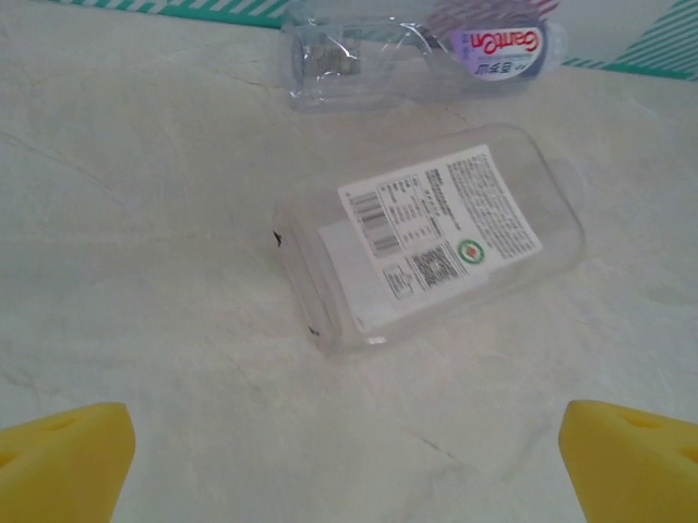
(1) From the camera, how far is the flat bottle at (426, 245), in m?
Solution: Approx. 0.190 m
(2) Identify the one closer to the camera: the spot at (277, 413) or the spot at (93, 80).
Solution: The spot at (277, 413)
(3) Given the spot at (175, 396) and the spot at (662, 76), return the one closer to the camera.
Solution: The spot at (175, 396)
